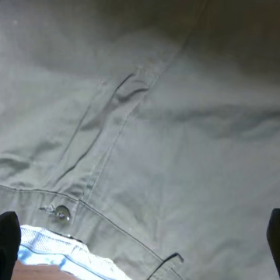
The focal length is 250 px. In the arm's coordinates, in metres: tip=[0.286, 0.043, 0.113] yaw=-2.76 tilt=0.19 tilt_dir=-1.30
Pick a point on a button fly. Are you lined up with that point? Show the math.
Button fly: pixel (57, 210)
Where the gripper would land: (139, 145)
Offset right in the picture ≈ -0.076 m
Offset up in the picture ≈ -0.063 m
Picture right, in the arm's axes = (cos(yaw), sin(yaw)) = (cos(-2.76), sin(-2.76)) = (-0.928, -0.372)
Picture up, in the arm's axes = (-sin(yaw), cos(yaw)) = (0.372, -0.928)
Move = offset right × picture right + offset up × picture up = -0.076 × (-0.928, -0.372) + (-0.063) × (0.372, -0.928) = (0.047, 0.087) m
New position = tip + move = (0.286, 0.043) + (0.047, 0.087) = (0.333, 0.130) m
Distance to move = √(0.047² + 0.087²) = 0.099 m
Lined up (within 0.02 m)? 0.099 ≥ 0.02, so no
